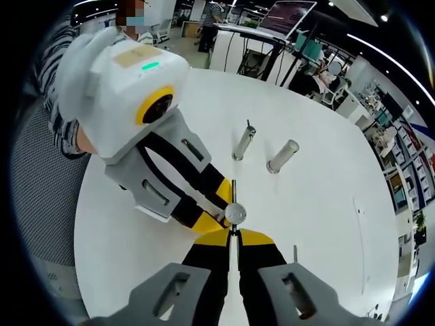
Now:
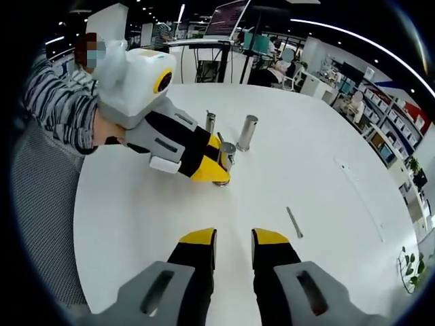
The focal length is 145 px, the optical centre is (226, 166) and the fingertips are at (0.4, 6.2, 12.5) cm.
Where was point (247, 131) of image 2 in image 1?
[283, 154]
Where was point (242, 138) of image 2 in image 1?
[277, 159]
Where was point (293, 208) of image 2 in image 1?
[299, 247]
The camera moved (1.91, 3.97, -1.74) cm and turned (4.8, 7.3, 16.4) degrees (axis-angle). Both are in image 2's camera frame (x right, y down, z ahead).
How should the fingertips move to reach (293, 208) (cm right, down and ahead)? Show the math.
Match in image 1: (299, 247)
Lens distortion: too large to triangulate
Depth ≈ 19.7 cm
Right of the camera ≈ 10.3 cm
Down from the camera ≈ 6.5 cm
From the fingertips = (right, down, depth) − fingertips = (10.3, 6.5, 19.7) − (0.4, 6.2, 12.5) = (9.9, 0.3, 7.2) cm
Between the fingers? no
